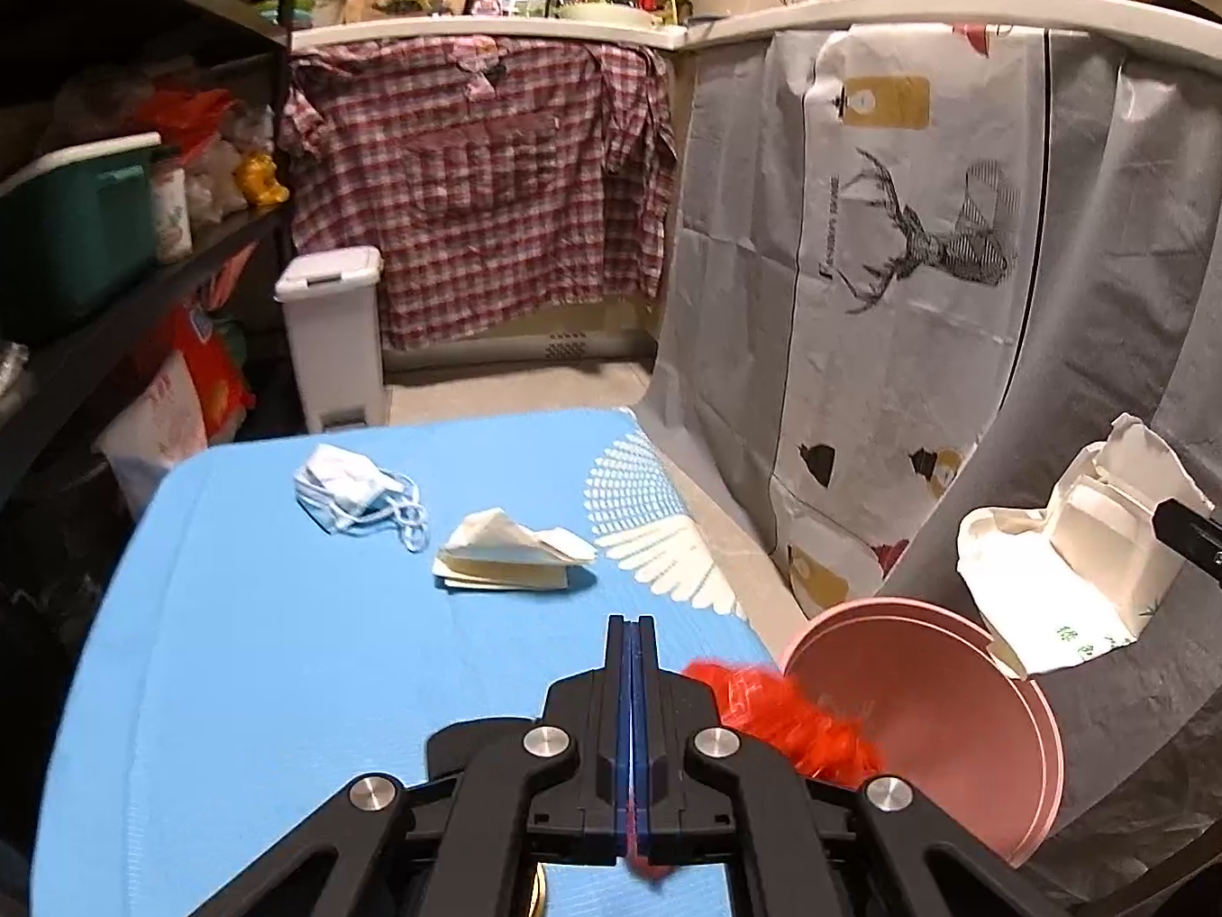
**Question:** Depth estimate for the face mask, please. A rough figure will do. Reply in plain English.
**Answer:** Seen from the camera, the face mask lies at a depth of 37 cm.

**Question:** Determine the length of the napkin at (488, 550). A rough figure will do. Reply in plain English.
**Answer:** A ruler laid along the napkin at (488, 550) would read about 10 cm.

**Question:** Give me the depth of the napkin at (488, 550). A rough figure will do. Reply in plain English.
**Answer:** Measured from the camera, the napkin at (488, 550) is 33 cm away.

